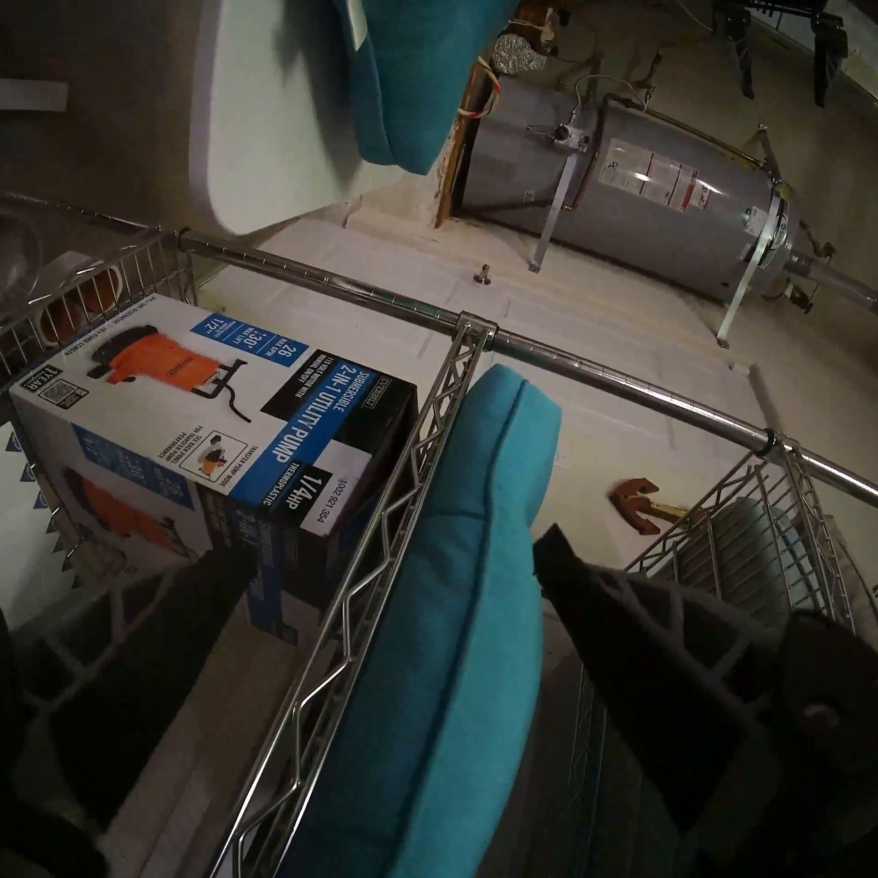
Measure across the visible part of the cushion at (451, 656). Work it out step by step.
Actual size ≈ 8.7 cm
Endpoints: (378, 628), (538, 690)
Size in pixels = √((538 - 378)² + (690 - 628)²) = 172 px
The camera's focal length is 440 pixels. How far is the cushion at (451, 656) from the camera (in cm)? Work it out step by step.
Depth = focal length · actual size / size in pixels = 440 · 8.7 / 172 = 22.3 cm
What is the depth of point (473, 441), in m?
0.303
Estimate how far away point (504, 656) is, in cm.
20.5
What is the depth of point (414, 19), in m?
0.262
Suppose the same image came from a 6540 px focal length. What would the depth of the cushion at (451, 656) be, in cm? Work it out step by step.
Depth = focal length · actual size / size in pixels = 6540 · 8.7 / 172 = 330.8 cm
